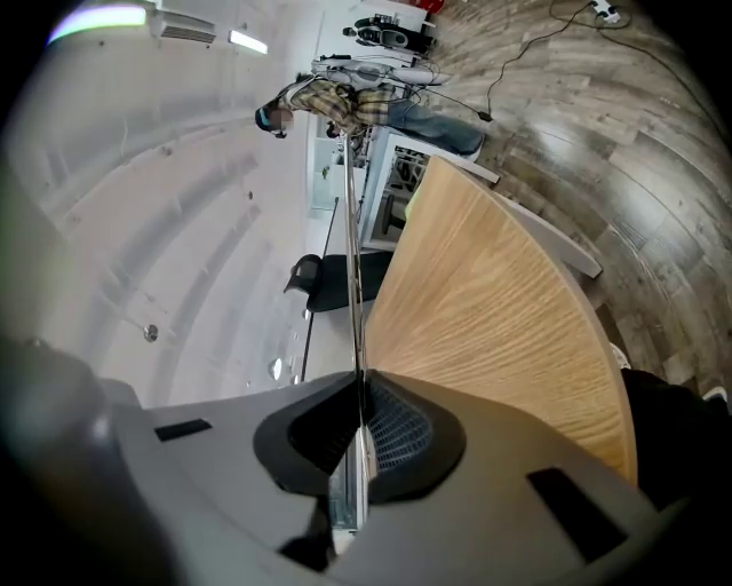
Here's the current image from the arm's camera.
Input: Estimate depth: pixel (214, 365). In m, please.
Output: 2.84 m.
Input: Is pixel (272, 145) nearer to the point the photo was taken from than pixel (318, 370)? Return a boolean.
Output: False
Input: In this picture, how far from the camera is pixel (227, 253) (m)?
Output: 3.34 m.
